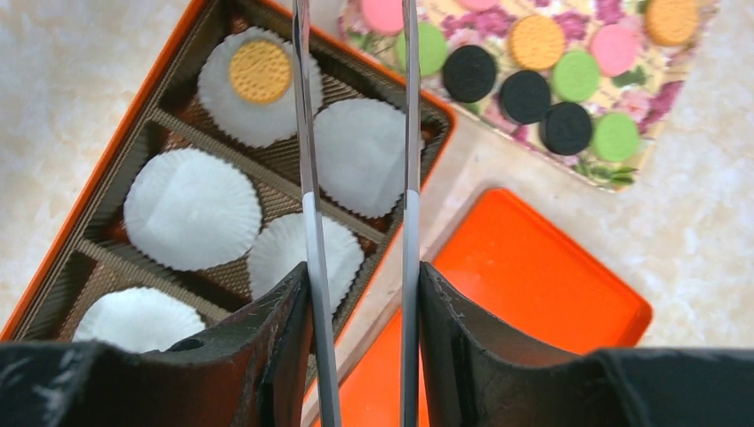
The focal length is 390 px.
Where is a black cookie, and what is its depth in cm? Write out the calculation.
Position in the image: (469, 68)
Edges: (446, 88), (492, 58)
Size in pixels = sqrt((492 - 446)^2 + (88 - 58)^2) = 55 px
Real size: about 4.7 cm
Depth = focal length * real size / size in pixels = 390 * 4.7 / 55 = 33.3 cm
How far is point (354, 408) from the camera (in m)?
0.334
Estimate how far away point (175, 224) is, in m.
0.302
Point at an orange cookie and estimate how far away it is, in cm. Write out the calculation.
Position in the image: (535, 39)
Edges: (509, 43), (564, 43)
Size in pixels = 564 - 509 = 55 px
Real size: about 4.8 cm
Depth = focal length * real size / size in pixels = 390 * 4.8 / 55 = 34.0 cm
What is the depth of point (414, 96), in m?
0.162
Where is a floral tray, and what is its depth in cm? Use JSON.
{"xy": [637, 93], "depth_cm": 35.3}
